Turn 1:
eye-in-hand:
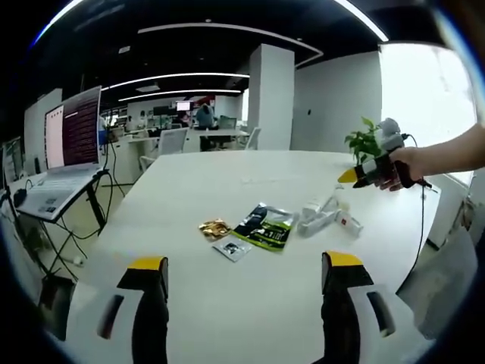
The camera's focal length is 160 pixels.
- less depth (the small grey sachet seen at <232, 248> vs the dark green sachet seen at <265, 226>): the small grey sachet
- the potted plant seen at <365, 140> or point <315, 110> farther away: point <315, 110>
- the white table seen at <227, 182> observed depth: 24 in
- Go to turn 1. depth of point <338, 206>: 16 in
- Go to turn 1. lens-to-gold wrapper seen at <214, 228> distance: 14 in
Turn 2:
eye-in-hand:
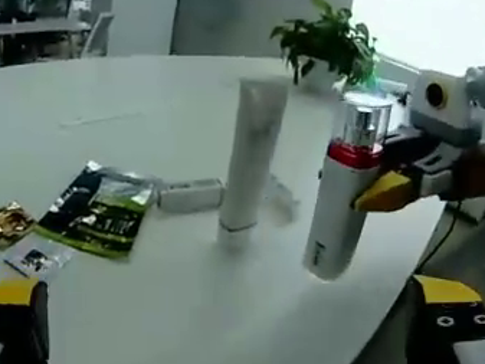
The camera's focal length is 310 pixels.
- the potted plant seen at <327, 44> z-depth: 37 in
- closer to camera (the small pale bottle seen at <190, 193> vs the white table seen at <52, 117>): the small pale bottle
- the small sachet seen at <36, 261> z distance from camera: 10 in
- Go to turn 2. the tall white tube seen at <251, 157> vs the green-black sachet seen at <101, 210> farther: the green-black sachet
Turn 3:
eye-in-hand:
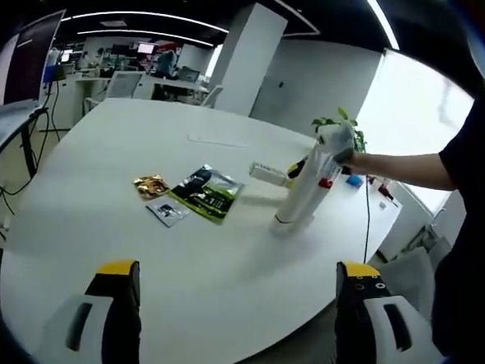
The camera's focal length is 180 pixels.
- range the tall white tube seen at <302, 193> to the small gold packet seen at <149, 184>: 11 in
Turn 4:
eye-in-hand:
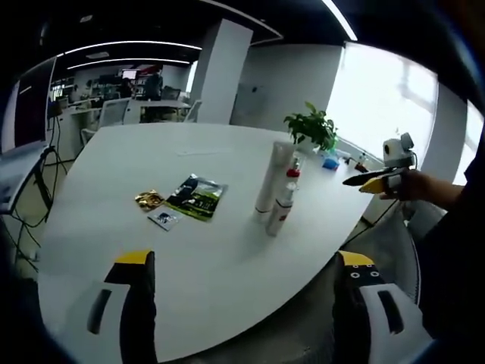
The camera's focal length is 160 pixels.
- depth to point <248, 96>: 137 in
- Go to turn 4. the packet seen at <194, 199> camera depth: 15 in
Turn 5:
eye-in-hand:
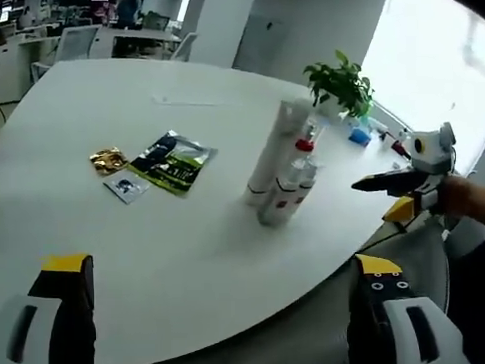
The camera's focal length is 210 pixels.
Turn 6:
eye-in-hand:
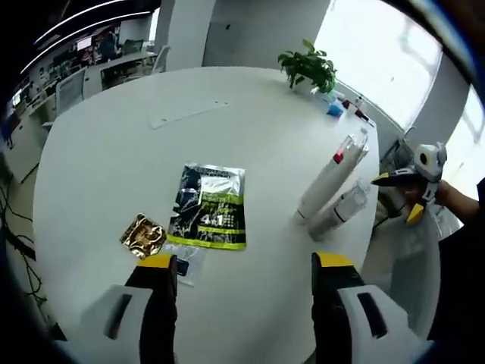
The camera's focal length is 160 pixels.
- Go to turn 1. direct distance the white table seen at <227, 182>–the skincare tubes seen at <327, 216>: 15 in
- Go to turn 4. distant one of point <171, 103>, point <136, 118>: point <171, 103>
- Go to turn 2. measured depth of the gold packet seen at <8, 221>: 11 in
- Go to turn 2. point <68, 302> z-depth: 9 in
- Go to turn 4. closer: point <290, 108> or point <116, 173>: point <116, 173>
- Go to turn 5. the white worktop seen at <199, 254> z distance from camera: 10 in
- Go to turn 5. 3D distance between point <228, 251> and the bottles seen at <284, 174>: 5 in
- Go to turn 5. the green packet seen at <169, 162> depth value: 15 in
